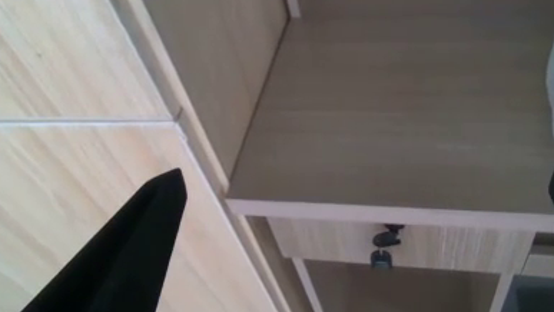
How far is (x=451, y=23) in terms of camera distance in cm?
59.7

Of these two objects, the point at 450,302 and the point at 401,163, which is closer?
the point at 401,163

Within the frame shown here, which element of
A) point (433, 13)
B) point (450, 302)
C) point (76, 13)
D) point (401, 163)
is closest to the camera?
point (76, 13)

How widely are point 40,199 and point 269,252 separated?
0.277 metres

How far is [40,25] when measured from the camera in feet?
1.210

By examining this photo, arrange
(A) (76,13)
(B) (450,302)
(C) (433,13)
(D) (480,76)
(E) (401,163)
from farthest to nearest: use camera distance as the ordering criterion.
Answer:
(B) (450,302)
(C) (433,13)
(D) (480,76)
(E) (401,163)
(A) (76,13)

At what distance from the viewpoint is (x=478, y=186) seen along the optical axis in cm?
42.5

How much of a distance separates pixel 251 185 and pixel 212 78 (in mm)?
113

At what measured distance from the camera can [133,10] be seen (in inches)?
14.05

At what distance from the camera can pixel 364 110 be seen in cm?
52.4

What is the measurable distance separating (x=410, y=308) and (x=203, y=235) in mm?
551

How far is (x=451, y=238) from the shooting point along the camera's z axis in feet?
1.519

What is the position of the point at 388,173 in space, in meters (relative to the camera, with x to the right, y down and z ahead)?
(0.111, 0.018, 0.458)

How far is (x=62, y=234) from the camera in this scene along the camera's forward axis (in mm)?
626

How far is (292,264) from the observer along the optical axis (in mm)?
679

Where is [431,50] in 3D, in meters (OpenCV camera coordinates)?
(0.189, -0.128, 0.569)

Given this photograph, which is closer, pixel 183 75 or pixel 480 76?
pixel 183 75

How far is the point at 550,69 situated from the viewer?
0.494 m

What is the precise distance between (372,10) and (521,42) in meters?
0.199

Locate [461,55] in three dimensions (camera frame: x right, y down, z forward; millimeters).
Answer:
(221, -120, 552)

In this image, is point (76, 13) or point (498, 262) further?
point (498, 262)

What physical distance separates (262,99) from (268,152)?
0.287 ft

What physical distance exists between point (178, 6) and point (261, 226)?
272 mm
